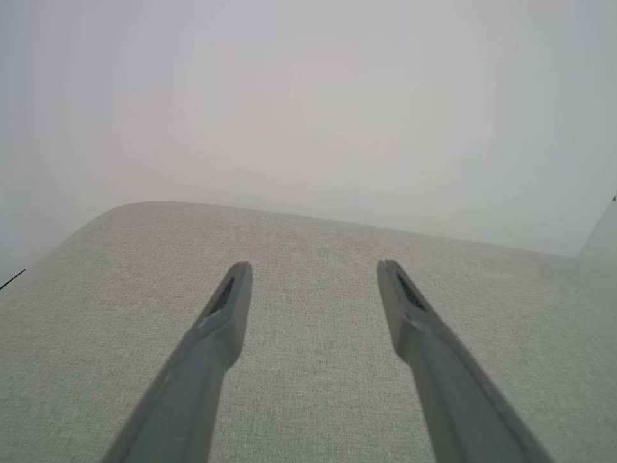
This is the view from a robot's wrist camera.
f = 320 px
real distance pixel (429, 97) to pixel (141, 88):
528 mm
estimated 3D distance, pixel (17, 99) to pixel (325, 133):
572 mm
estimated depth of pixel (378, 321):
292 mm
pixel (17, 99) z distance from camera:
564 mm
